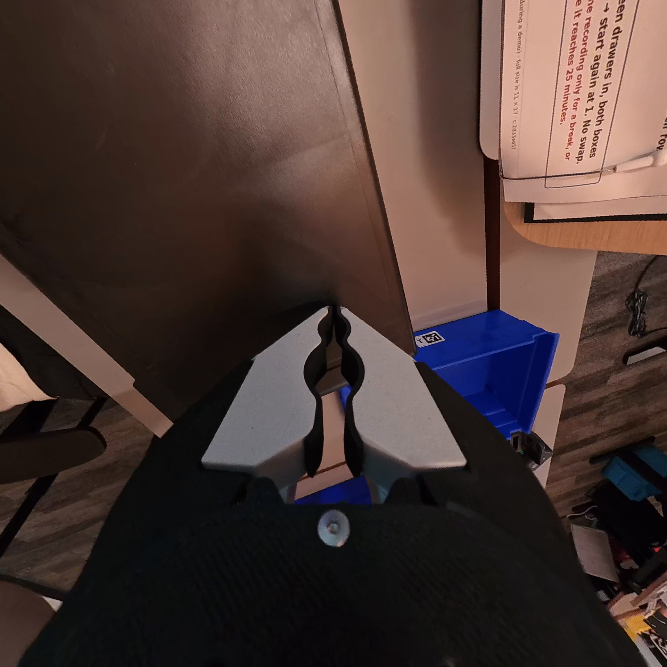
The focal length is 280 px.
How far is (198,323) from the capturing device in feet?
0.476

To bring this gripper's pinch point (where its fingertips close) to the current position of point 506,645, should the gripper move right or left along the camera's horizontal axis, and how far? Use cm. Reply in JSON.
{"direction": "right", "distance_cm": 2.3}

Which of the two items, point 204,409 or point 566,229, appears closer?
point 204,409

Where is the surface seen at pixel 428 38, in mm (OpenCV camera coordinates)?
(89, -279, 264)

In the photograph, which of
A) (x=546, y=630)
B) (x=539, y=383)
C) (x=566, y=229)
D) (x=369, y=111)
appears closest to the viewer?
(x=546, y=630)

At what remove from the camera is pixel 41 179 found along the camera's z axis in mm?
103

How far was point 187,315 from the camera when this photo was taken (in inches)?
5.57

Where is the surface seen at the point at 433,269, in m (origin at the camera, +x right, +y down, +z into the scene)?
(0.141, -0.090, 0.394)

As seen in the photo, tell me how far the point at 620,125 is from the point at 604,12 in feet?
0.210

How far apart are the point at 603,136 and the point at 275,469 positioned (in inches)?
11.53

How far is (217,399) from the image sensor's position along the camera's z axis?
0.262ft

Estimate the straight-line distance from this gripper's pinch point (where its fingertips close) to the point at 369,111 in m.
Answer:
0.254

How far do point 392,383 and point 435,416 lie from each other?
1.6cm

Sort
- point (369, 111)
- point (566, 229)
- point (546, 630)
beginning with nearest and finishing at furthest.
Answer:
point (546, 630)
point (566, 229)
point (369, 111)

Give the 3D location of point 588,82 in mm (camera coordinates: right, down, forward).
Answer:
(168, -165, 184)

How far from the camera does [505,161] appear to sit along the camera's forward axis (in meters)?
0.232

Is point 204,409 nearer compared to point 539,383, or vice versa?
point 204,409

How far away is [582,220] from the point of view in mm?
235

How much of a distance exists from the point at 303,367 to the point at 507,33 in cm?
26.7

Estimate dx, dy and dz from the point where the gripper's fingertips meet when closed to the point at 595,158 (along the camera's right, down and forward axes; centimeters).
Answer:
(19.0, -11.2, 5.0)

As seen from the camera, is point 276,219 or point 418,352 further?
point 418,352

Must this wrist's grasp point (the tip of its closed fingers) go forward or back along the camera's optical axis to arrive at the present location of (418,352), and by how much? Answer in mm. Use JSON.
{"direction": "forward", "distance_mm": 245}

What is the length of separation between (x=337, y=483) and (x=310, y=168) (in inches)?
26.61

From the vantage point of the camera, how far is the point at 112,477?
1546mm

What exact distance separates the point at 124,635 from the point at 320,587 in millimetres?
27

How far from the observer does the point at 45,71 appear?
90 mm

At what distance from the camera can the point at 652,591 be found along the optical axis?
7.356 feet
